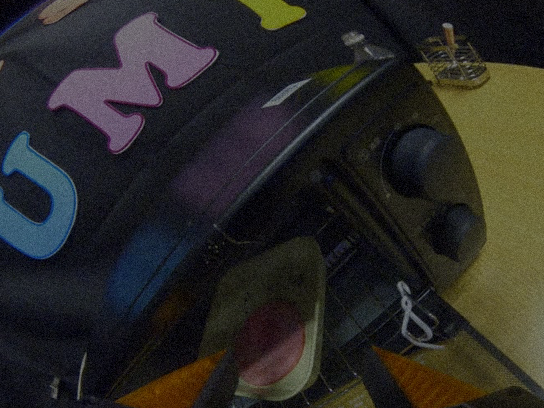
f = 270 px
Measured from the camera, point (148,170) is 60.1 cm away.
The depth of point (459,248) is 12.8 cm.
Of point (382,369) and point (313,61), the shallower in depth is point (382,369).
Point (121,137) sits 56.3 cm from the camera.
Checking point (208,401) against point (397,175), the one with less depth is point (208,401).
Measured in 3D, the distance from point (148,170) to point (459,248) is 63.3 cm.
